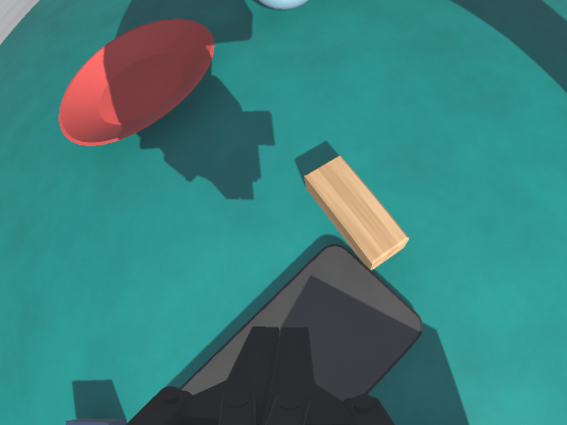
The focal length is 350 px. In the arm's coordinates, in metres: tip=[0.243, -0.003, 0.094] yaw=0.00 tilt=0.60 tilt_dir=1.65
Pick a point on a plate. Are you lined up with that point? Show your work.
Plate: at (135, 81)
Where the gripper would land if lowered vertically: (302, 356)
Error right in the image: about -0.158 m
Error up in the image: about 0.223 m
Image right, in the arm's axes = (cos(yaw), sin(yaw)) = (cos(0.00), sin(0.00)) = (1.000, 0.000)
Image up, in the arm's axes = (-sin(yaw), cos(yaw)) = (0.000, 1.000)
Move = error right * image right + error up * image up = -0.158 * (1.000, 0.000) + 0.223 * (0.000, 1.000) = (-0.158, 0.223) m
Goal = tip + move = (0.243, -0.003) + (-0.158, 0.223) = (0.085, 0.220) m
Length of the move = sqrt((-0.158)^2 + 0.223^2) = 0.273 m
Lined up (within 0.02 m)? 0.273 >= 0.02, so no
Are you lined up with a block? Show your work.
Block: at (355, 212)
Where the gripper would land if lowered vertically: (302, 356)
Error right in the image: about 0.029 m
Error up in the image: about 0.078 m
Image right, in the arm's axes = (cos(yaw), sin(yaw)) = (cos(0.00), sin(0.00)) = (1.000, 0.000)
Image up, in the arm's axes = (-sin(yaw), cos(yaw)) = (0.000, 1.000)
Move = error right * image right + error up * image up = 0.029 * (1.000, 0.000) + 0.078 * (0.000, 1.000) = (0.029, 0.078) m
Goal = tip + move = (0.243, -0.003) + (0.029, 0.078) = (0.272, 0.075) m
Length of the move = sqrt(0.029^2 + 0.078^2) = 0.083 m
Lined up (within 0.02 m)? 0.083 >= 0.02, so no
